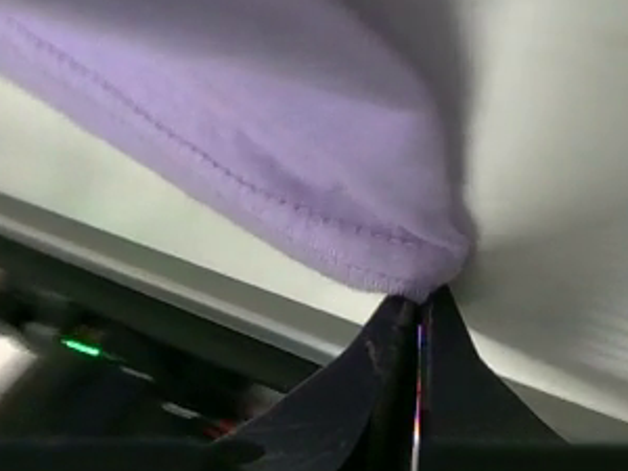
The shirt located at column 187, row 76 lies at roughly 5.3 in from the camera.
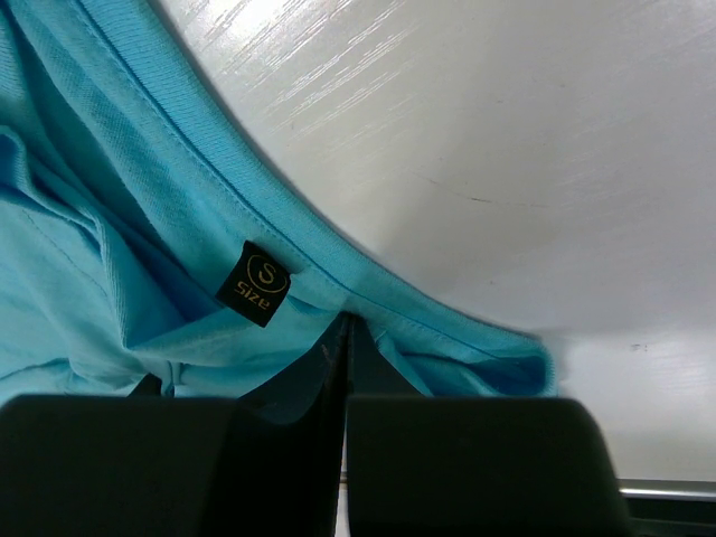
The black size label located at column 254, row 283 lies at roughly 4.8 in from the camera.
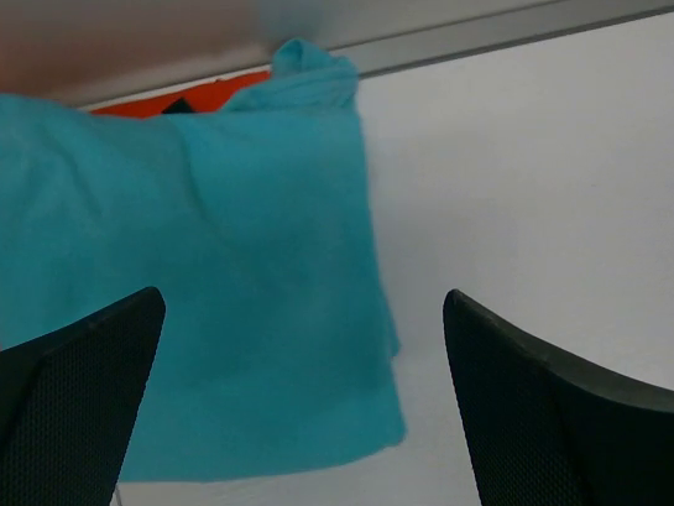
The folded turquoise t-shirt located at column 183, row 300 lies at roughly 9.8 in from the camera.
